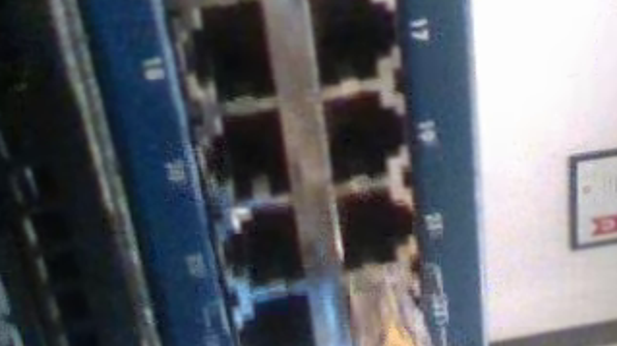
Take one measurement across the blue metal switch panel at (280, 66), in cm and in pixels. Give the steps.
True span ≈ 4.3 cm
Edge pixels: (107, 105), (466, 25)
Apparent span = √((466 − 107)² + (105 − 25)²) = 368 px
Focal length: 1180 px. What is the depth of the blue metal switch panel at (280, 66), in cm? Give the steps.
Depth = focal length × true span / apparent span = 1180 × 4.3 / 368 = 13.8 cm
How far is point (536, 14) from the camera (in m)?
3.76
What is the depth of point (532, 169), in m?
4.10
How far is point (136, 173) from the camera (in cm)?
14.1
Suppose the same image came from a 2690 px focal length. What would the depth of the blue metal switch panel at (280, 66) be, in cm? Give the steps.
Depth = focal length × true span / apparent span = 2690 × 4.3 / 368 = 31.4 cm
